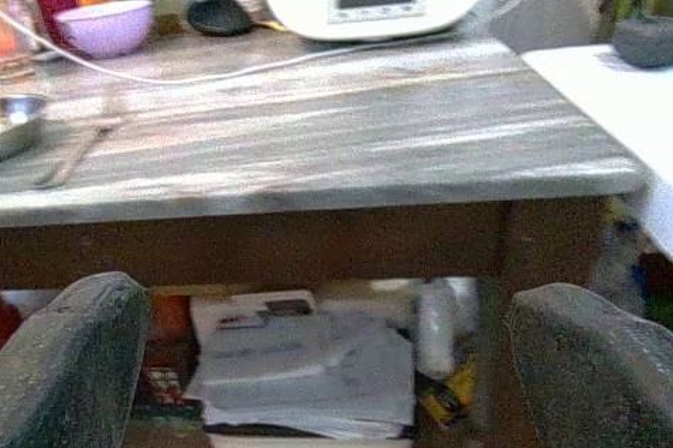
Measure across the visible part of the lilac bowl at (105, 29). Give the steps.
Actual size ≈ 12.3 cm
Edges: (66, 37), (151, 22)
Size in pixels = √((151 - 66)² + (37 - 22)²) = 86 px
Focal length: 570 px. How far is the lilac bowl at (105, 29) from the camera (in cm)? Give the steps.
Depth = focal length × actual size / size in pixels = 570 × 12.3 / 86 = 81.5 cm
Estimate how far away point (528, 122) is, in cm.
41.6
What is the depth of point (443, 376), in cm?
95.9
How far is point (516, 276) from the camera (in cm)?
39.7
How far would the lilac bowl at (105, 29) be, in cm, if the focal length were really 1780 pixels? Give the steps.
Depth = focal length × actual size / size in pixels = 1780 × 12.3 / 86 = 254.6 cm
